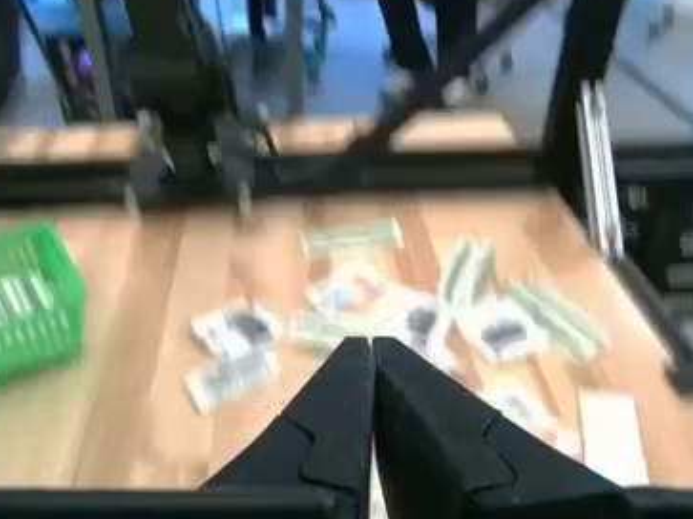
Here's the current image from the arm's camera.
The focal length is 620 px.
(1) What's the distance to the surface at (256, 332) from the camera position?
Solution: Approximately 45.5 cm.
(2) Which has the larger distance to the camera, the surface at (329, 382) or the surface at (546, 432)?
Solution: The surface at (546, 432).
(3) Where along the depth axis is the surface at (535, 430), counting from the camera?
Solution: Approximately 38.9 cm.
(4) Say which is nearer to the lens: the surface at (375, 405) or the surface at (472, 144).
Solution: The surface at (375, 405).
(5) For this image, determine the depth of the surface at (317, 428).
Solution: Approximately 7.1 cm.
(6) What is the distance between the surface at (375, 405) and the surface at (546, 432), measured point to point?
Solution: Approximately 33.6 cm.
